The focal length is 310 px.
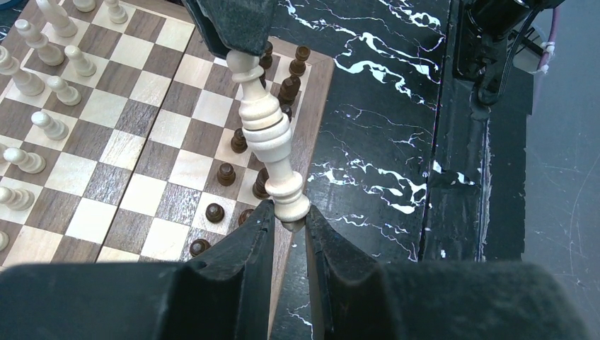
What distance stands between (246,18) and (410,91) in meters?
0.318

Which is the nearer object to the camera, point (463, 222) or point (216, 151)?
point (216, 151)

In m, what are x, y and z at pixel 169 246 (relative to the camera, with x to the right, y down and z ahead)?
(-0.099, 0.058, 0.242)

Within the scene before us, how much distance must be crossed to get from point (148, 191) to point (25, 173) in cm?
9.4

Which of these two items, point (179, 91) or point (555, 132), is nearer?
point (179, 91)

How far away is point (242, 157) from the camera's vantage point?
0.897ft

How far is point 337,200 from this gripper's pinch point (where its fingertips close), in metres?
0.165

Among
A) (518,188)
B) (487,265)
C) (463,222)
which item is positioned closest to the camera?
(487,265)

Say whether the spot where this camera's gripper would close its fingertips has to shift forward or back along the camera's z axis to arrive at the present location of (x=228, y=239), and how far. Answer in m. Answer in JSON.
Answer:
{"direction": "back", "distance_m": 0.053}

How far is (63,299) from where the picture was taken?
0.100ft

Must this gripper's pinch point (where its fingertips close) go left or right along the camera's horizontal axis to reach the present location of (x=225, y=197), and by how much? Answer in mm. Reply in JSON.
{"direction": "left", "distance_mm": 57}

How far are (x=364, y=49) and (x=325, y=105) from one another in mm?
112

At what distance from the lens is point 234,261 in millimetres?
78

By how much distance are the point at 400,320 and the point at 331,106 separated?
0.318m

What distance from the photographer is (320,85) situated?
1.018 feet

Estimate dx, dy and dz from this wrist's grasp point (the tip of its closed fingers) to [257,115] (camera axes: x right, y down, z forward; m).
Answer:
(-0.011, -0.038, -0.041)

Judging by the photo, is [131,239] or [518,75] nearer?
[131,239]

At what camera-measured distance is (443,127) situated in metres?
0.357

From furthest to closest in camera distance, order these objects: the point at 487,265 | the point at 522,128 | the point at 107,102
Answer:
the point at 522,128 > the point at 107,102 > the point at 487,265

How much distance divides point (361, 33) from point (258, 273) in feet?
1.188

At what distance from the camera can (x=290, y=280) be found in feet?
0.911

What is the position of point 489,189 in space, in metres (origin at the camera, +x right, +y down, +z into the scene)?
(0.222, 0.019, 0.345)

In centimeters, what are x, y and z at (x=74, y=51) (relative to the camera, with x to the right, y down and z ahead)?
(-17.7, -9.8, 24.3)

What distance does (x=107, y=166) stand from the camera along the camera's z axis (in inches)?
9.81

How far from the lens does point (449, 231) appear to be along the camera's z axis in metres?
0.324

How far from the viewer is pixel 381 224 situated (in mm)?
310

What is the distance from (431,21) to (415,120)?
5.97 inches
